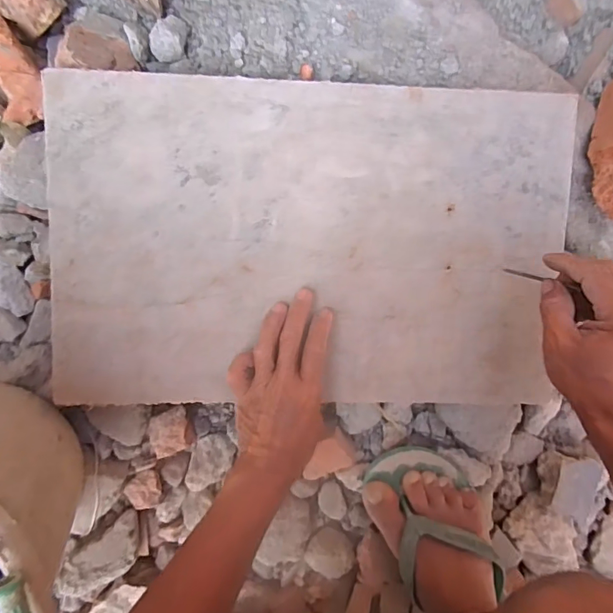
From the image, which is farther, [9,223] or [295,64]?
[9,223]

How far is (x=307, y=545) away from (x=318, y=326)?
263mm

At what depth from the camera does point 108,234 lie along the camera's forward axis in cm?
41.6

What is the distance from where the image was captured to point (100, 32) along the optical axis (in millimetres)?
394

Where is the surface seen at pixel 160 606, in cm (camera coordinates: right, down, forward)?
(-9.9, 20.3, 33.4)

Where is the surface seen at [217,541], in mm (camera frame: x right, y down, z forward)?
(-65, 174, 360)

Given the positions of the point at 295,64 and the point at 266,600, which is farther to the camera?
the point at 266,600

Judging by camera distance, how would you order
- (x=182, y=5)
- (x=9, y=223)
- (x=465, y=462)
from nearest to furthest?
1. (x=182, y=5)
2. (x=9, y=223)
3. (x=465, y=462)

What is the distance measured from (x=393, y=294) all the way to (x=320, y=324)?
0.244 ft

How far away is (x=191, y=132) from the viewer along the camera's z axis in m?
0.397

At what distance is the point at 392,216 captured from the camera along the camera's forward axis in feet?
1.357

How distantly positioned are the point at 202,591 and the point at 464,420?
28.3cm

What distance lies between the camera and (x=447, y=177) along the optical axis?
409 millimetres

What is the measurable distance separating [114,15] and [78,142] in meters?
0.132

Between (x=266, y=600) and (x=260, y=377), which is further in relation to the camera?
(x=266, y=600)

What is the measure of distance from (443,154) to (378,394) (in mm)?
239

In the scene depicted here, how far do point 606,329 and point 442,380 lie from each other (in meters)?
0.160

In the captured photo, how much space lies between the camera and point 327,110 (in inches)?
15.35

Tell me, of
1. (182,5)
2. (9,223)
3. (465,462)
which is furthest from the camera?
(465,462)

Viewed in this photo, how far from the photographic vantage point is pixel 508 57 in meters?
0.408

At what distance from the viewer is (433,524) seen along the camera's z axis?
0.469 meters

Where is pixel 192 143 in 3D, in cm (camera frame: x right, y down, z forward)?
(-10.2, -14.8, 39.9)

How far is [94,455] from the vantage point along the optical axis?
50.2 centimetres
